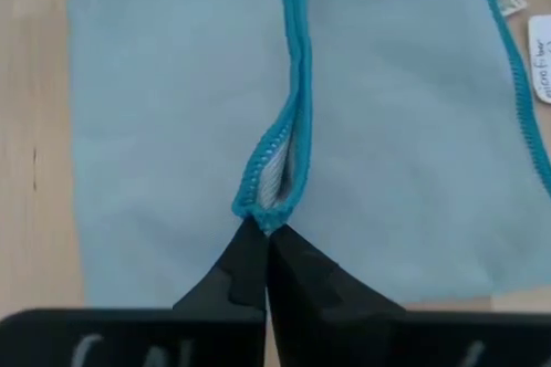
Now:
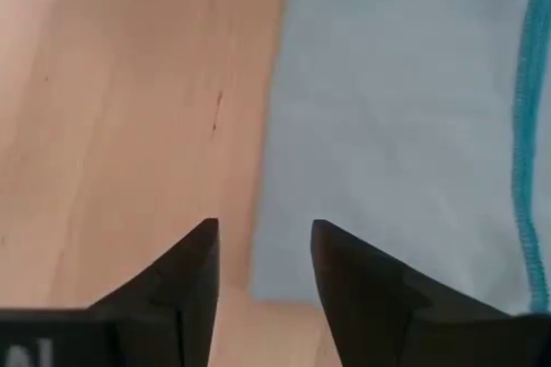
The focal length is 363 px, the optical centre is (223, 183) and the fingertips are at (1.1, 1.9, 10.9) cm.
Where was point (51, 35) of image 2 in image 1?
out of view
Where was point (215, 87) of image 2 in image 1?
[28, 146]
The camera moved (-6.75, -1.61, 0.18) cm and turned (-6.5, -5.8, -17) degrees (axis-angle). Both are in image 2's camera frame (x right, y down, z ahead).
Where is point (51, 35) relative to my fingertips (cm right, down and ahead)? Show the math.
Match in image 1: out of view, so can't triangulate
Depth ≈ 20.7 cm
Right of the camera = (x - centre x) * depth / focal length = (51 - 223) * 20.7 / 363 = -9.8 cm
Down from the camera = (y - centre y) * depth / focal length = (35 - 183) * 20.7 / 363 = -8.4 cm
Offset = (right, down, depth) - fingertips = (-9.8, -8.4, 20.7) - (1.1, 1.9, 10.9) = (-10.9, -10.3, 9.8) cm
Between the fingers? no
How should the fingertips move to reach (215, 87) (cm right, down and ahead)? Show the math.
Match in image 1: (28, 146)
Lens distortion: small
Corrected for the turn = (28, 146) rotated by (6.5, 5.8, 17) degrees = (93, 57)
Shift in x = 93 - 215 = -122 px
Pixels from centre = 93 - 223 = -130 px
Depth = (focal length * move right - pixels from centre * move ahead) / shift = (363 * (-6.75) - (-130) * 0.18) / (-122) = (-2450.25 - (-23.4)) / (-122) = -2426.85 / (-122) = 19.9 cm
Right of the camera = (x - centre x) * depth / focal length = (215 - 223) * 19.9 / 363 = -0.4 cm
Down from the camera = (y - centre y) * depth / focal length = (87 - 183) * 19.9 / 363 = -5.3 cm
Offset = (right, down, depth) - fingertips = (-0.4, -5.3, 19.9) - (1.1, 1.9, 10.9) = (-1.5, -7.2, 9.0) cm
Between the fingers? no
